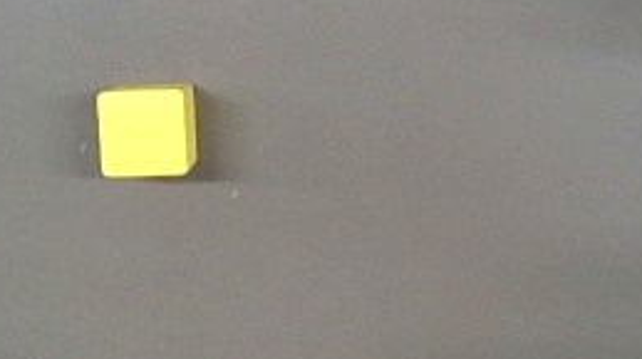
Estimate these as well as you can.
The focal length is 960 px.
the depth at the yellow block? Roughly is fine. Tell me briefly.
The yellow block has a depth from the camera of 21 inches.
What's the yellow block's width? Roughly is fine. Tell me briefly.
From the image, the width of the yellow block is estimated at 2 inches.
